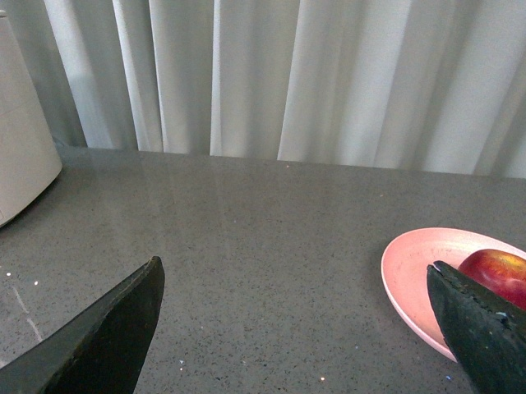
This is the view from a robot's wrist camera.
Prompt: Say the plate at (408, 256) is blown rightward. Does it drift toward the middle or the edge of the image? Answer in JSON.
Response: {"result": "the edge"}

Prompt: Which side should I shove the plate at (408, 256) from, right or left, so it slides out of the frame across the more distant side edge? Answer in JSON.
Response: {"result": "right"}

